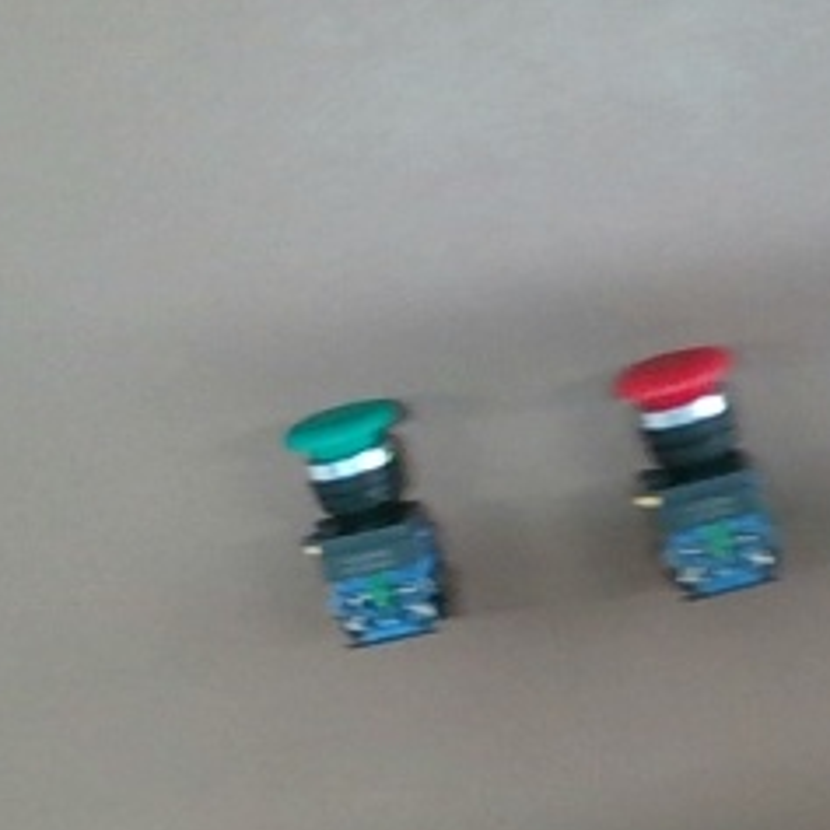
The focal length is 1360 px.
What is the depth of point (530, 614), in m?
0.484
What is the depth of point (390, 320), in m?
0.465
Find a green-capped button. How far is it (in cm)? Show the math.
Pixel: (348, 429)
Endpoints: (292, 448), (405, 411)
Size in pixels = √((405 − 292)² + (448 − 411)²) = 119 px
True size ≈ 3.9 cm
Depth = focal length × true size ÷ size in pixels = 1360 × 3.9 ÷ 119 = 44.6 cm
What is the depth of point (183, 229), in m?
0.462
